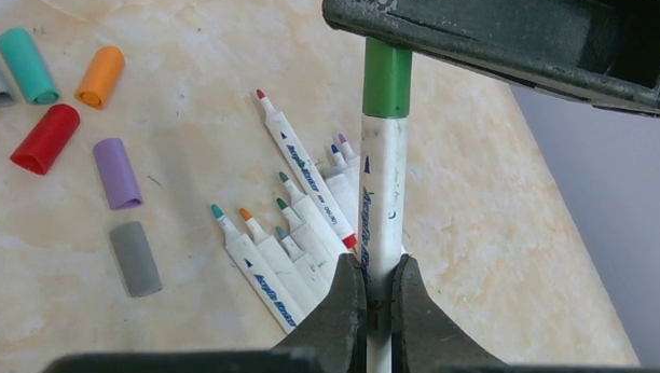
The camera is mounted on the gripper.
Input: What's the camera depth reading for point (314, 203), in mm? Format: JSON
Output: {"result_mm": 271}
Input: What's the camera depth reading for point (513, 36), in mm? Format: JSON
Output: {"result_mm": 98}
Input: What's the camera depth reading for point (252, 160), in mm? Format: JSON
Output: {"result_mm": 263}
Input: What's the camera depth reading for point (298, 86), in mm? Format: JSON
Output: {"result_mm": 312}
